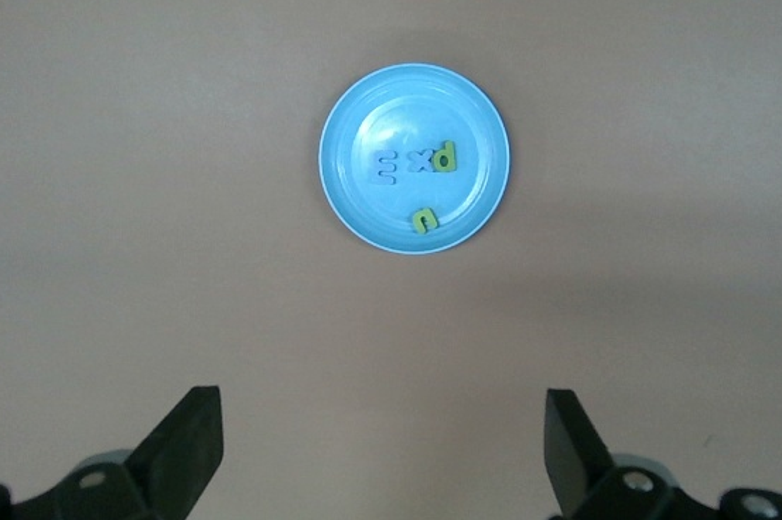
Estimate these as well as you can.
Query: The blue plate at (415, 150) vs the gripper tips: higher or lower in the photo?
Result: In the photo, the blue plate at (415, 150) appears higher than the gripper tips.
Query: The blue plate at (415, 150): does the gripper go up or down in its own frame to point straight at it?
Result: Move up.
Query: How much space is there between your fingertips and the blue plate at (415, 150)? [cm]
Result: Around 44.3 cm, I'd say.
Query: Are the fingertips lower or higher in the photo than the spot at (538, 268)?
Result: In the photo, the fingertips appear lower than the spot at (538, 268).
